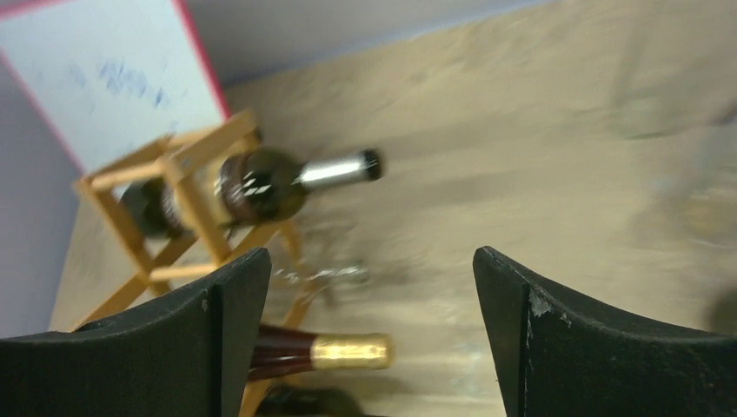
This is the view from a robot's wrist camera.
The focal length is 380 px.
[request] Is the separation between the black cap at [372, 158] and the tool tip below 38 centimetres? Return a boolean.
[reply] True
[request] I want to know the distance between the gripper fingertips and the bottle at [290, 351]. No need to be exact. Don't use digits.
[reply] Twenty-one centimetres
